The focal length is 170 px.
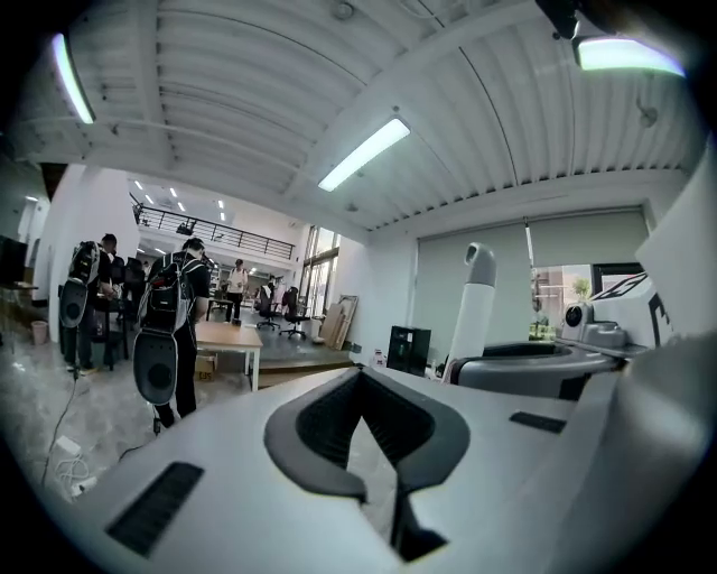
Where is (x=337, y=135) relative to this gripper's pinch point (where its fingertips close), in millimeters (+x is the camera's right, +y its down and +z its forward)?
(-186, -1484, 1197)

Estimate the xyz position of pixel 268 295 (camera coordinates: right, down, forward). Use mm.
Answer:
(-2503, 321, 4490)

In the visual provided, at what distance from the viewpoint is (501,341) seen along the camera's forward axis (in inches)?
67.87

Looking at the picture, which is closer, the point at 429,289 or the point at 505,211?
the point at 505,211

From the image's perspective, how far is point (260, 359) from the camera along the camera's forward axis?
7.675 feet

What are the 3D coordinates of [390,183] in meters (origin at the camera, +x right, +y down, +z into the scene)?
(0.457, -1.357, 2.056)

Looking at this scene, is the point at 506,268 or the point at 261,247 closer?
the point at 506,268

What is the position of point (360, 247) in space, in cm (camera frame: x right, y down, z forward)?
(9.0, -89.5, 402.7)

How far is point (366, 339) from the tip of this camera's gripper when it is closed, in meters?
3.39

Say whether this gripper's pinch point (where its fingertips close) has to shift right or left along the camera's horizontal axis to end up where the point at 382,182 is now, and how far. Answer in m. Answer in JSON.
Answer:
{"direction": "right", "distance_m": 0.343}

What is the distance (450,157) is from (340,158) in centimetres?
124.7

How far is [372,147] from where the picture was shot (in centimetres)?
118.9

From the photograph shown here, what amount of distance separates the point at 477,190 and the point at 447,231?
33.13 inches

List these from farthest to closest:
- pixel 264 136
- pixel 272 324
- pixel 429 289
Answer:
pixel 272 324 → pixel 429 289 → pixel 264 136

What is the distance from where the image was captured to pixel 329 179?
167.1 centimetres

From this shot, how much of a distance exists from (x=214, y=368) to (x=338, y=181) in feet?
9.18

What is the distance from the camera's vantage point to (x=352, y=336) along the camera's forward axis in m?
3.64

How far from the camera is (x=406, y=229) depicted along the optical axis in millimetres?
2897

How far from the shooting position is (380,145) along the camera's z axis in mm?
1156

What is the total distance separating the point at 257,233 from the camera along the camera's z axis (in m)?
4.64

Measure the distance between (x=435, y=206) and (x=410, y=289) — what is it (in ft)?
4.71

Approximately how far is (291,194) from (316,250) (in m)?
3.61

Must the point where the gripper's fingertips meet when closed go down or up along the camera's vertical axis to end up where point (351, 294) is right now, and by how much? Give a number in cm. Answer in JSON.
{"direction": "down", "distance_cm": 18.5}

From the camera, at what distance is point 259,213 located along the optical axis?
451.6 centimetres

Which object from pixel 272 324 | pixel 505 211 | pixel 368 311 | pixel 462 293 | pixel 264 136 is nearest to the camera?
pixel 264 136

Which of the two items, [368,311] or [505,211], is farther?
[368,311]

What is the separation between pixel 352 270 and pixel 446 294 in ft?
7.49
